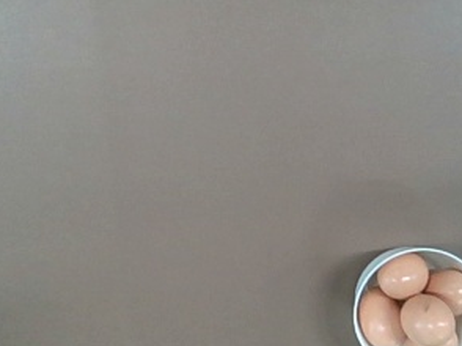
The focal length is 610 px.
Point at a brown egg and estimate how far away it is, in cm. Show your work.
Position in the image: (403, 277)
Edges: (381, 288), (426, 266)
Size in the image = √((426 − 381)² + (288 − 266)²) = 50 px
Physical size ≈ 4.5 cm
Distance = focal length × physical size / size in the image = 610 × 4.5 / 50 = 54.9 cm
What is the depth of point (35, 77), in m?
0.556
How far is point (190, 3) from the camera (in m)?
0.547
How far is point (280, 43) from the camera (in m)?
0.551
